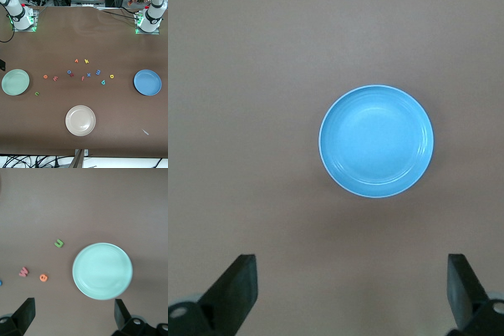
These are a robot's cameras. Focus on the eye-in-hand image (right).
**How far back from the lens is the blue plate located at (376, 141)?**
The distance between the lens and the blue plate located at (376, 141) is 575 mm.

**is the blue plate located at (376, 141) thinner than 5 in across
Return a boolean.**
False

